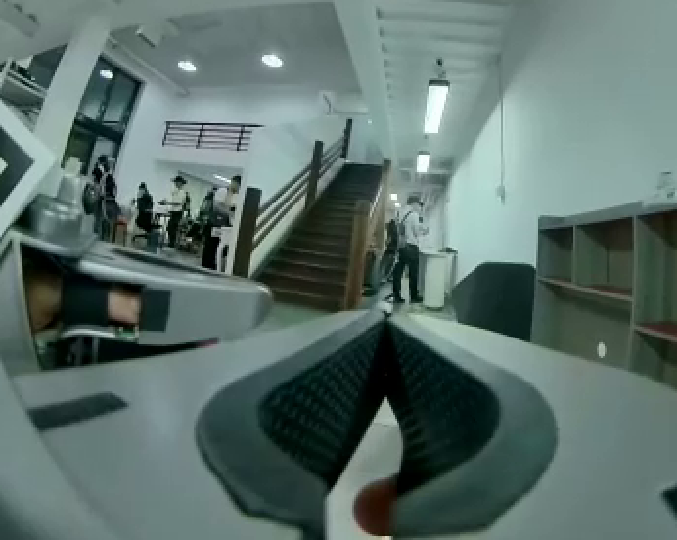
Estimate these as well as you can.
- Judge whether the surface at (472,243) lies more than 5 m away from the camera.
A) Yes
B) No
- B
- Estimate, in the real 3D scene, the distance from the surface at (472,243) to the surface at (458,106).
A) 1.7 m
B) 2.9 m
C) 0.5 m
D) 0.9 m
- A
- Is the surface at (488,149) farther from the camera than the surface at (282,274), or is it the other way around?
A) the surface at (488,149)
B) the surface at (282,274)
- B
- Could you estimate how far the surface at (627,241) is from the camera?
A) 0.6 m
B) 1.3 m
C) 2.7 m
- A
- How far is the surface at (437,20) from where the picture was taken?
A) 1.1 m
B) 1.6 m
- B
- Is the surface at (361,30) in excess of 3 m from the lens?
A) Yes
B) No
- B
